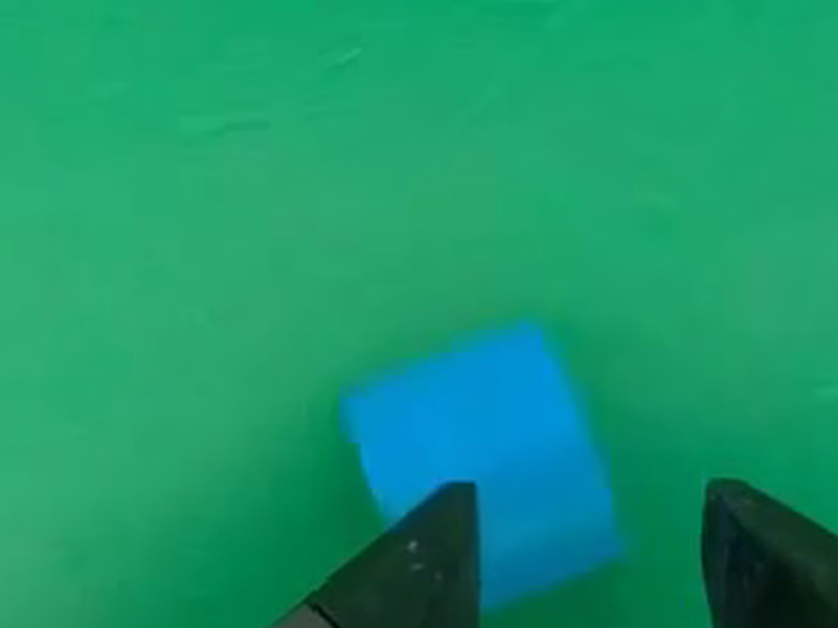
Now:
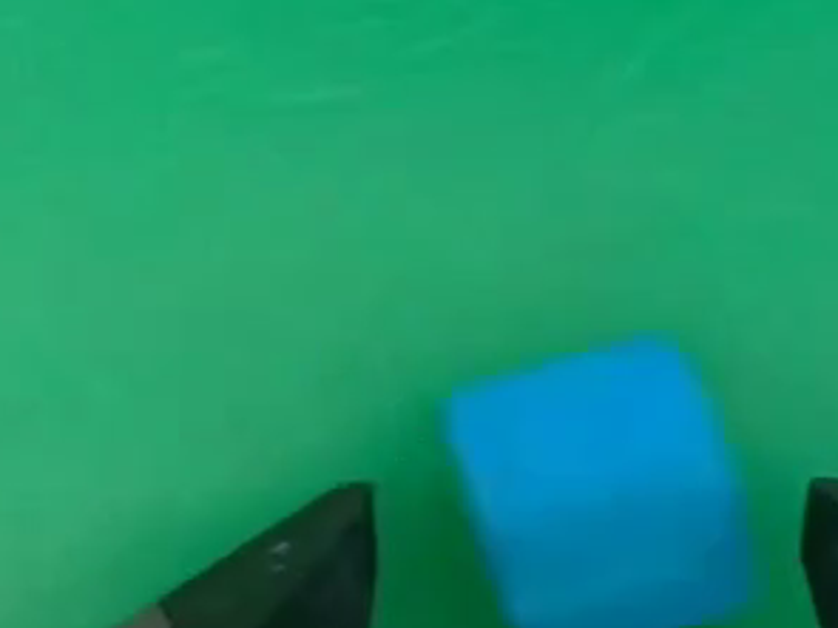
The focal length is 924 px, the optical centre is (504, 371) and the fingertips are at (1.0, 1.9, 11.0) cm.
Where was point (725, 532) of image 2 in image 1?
[593, 493]
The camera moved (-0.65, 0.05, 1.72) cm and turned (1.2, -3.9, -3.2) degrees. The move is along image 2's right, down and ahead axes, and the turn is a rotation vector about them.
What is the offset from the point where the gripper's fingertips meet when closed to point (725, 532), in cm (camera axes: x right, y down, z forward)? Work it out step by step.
In image 1: (593, 493)
Lens distortion: small
With the camera's turn undone = (593, 493) rotated by (-1.2, 3.9, 3.2) degrees = (650, 521)
Disparity in x = 650 - 725 = -75 px
Pixels from centre = 650 - 504 = 146 px
Depth = (focal length · move right - pixels from centre · move ahead) / disparity = (924 · (-0.65) - 146 · 1.72) / (-75) = (-600.6 - 251.12) / (-75) = -851.72 / (-75) = 11.4 cm
Right of the camera = (x - centre x) · depth / focal length = (725 - 504) · 11.4 / 924 = 2.7 cm
Down from the camera = (y - centre y) · depth / focal length = (532 - 371) · 11.4 / 924 = 2.0 cm
Offset = (right, down, depth) - fingertips = (2.7, 2.0, 11.4) - (1.0, 1.9, 11.0) = (1.7, 0.1, 0.4) cm
If I closed now, would that point be between the fingertips? yes
